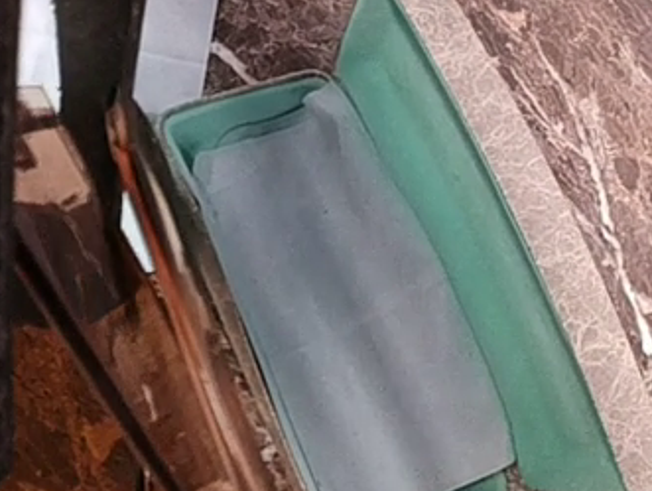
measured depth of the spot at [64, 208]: 7 centimeters
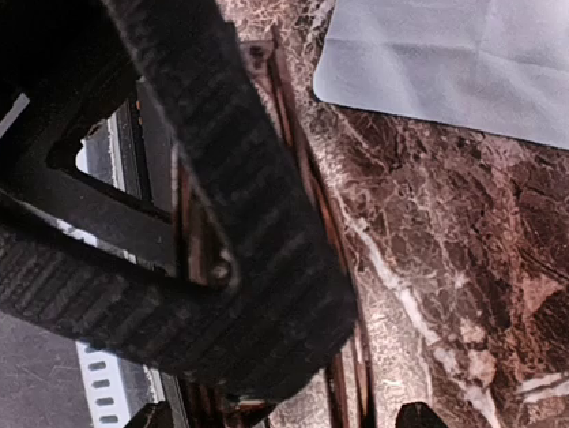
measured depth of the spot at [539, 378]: 15 centimeters
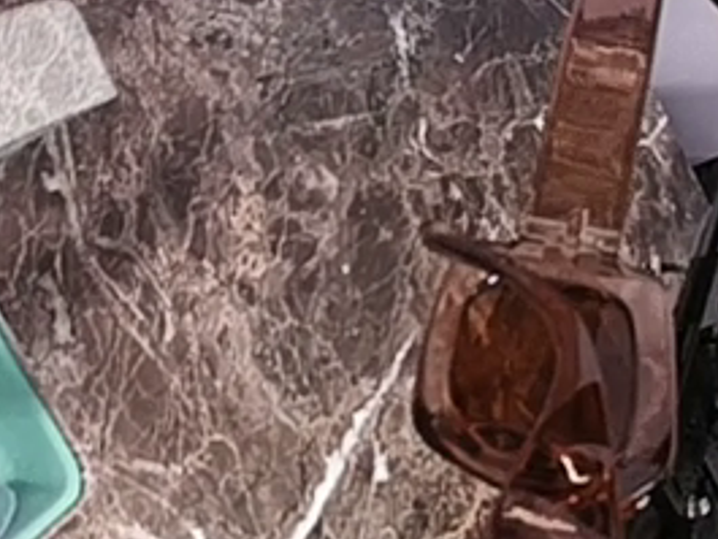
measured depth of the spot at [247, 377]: 24 centimeters
